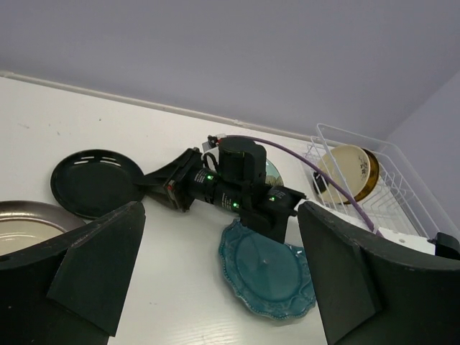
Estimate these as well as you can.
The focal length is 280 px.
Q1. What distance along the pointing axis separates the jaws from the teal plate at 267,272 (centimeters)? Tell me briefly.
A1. The approach-axis offset between the TCP and the teal plate at 267,272 is 10.1 cm.

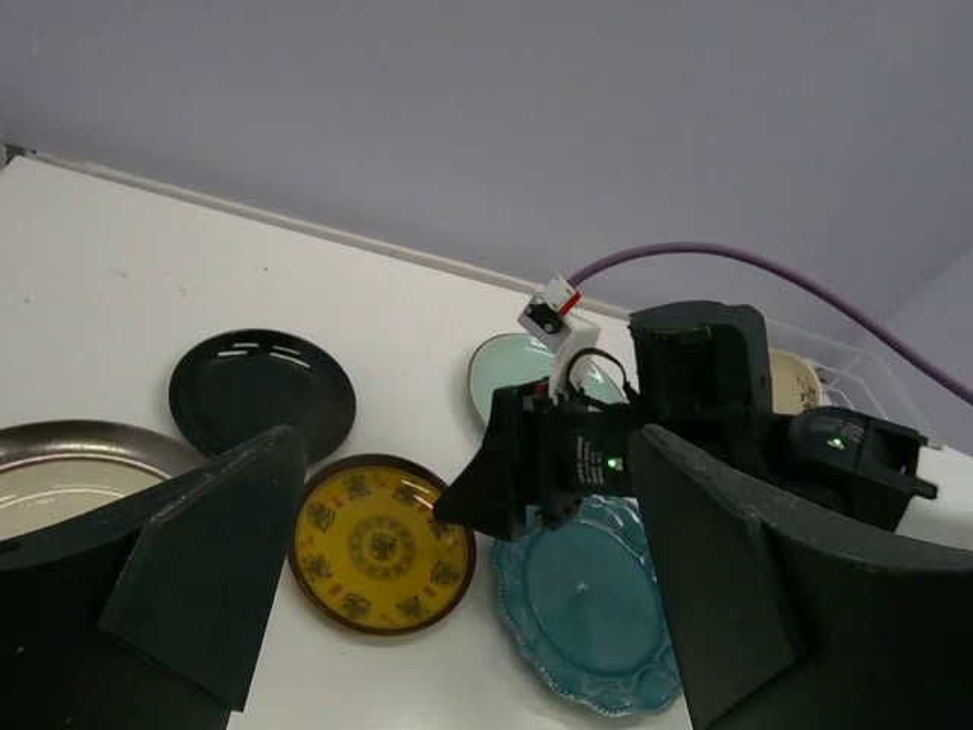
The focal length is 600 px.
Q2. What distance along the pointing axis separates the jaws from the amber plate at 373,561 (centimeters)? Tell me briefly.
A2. The approach-axis offset between the TCP and the amber plate at 373,561 is 9.2 cm.

